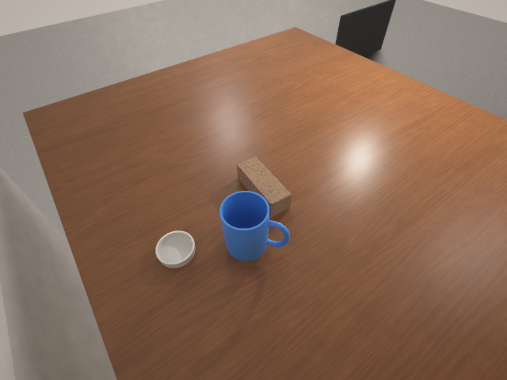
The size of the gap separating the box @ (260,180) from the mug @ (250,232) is 3.4 cm.
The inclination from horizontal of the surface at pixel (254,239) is 89 deg.
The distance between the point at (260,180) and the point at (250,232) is 16.6 cm.
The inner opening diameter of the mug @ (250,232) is 7.4 cm.
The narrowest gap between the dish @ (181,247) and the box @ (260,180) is 15.2 cm.
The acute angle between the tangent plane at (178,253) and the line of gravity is 90 deg.
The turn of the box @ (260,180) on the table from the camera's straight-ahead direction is 31 deg.
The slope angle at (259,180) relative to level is 0 deg.
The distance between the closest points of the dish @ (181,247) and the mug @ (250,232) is 5.5 cm.
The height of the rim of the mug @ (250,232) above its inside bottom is 9.9 cm.
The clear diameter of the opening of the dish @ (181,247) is 6.2 cm.
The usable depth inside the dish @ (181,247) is 1.3 cm.
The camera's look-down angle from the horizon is 48 deg.
